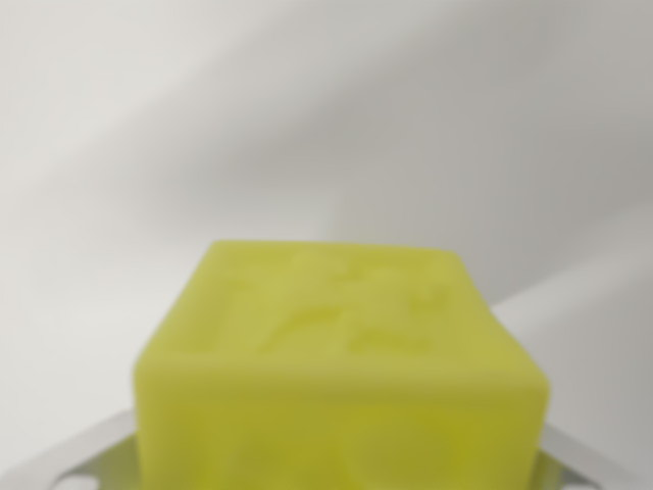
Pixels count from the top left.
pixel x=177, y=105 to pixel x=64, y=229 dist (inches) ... 2
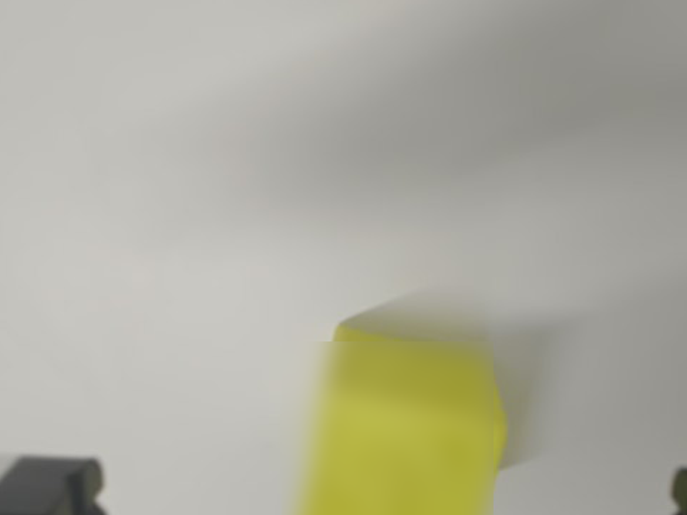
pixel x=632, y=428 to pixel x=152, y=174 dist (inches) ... 7
